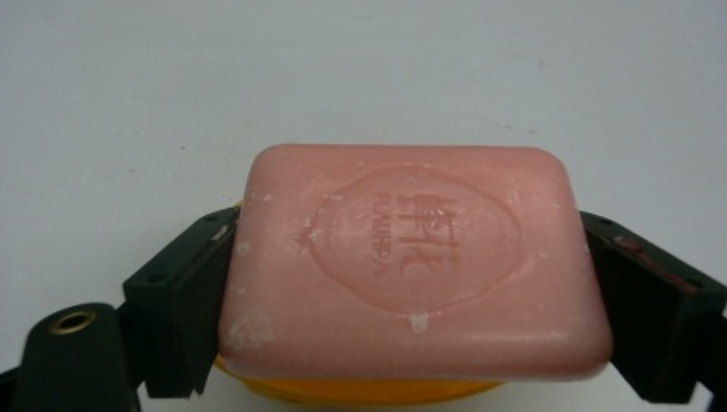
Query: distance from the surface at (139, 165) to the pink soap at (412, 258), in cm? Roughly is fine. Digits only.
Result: 18
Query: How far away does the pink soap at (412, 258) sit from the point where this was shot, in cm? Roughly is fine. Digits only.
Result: 7
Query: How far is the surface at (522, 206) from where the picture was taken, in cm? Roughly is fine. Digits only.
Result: 7
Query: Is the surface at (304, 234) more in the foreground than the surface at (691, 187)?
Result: Yes.
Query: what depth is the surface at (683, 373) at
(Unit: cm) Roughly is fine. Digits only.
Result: 6
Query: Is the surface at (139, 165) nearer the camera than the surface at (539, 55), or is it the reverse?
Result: surface at (139, 165)
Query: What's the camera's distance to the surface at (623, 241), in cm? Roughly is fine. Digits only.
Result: 7
